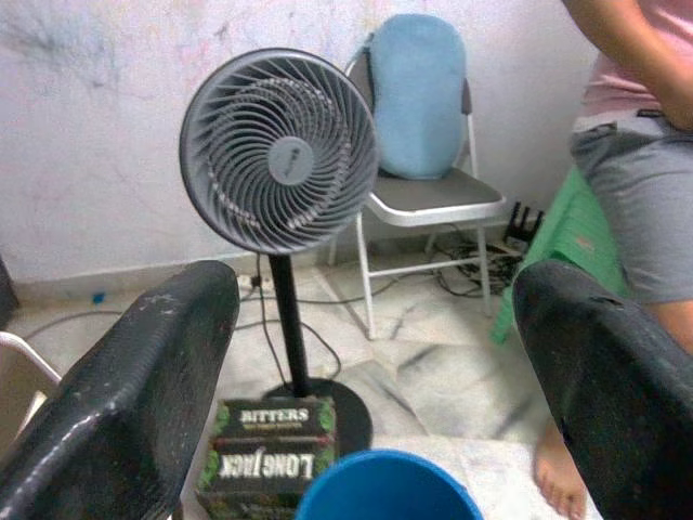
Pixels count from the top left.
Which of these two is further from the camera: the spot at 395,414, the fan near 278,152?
The spot at 395,414

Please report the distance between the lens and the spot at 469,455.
Approx. 93.9cm

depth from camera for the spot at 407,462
Approx. 69.0cm

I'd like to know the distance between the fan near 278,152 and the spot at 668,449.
Approx. 52.1cm

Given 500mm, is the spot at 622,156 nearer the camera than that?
No

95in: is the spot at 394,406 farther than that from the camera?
No

